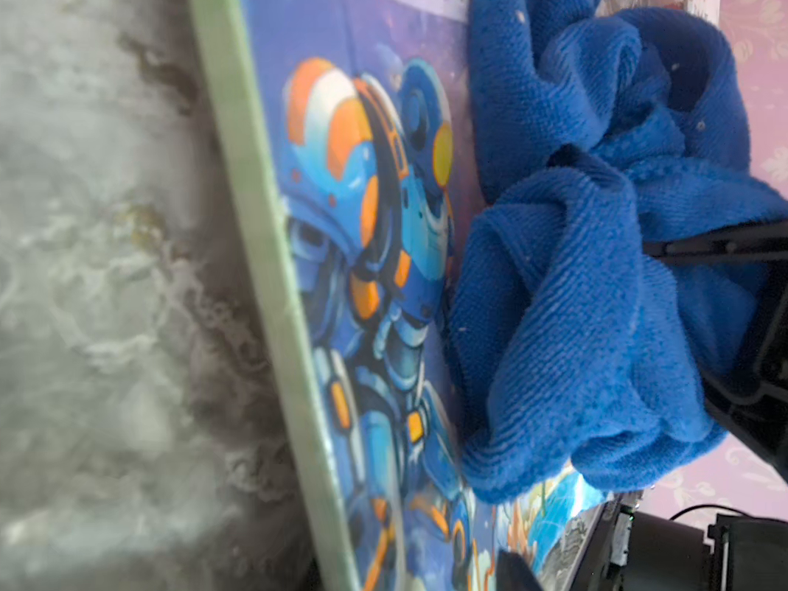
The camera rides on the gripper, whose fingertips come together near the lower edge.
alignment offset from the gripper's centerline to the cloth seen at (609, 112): 5.4 cm right and 6.8 cm up
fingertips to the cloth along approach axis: 8.7 cm
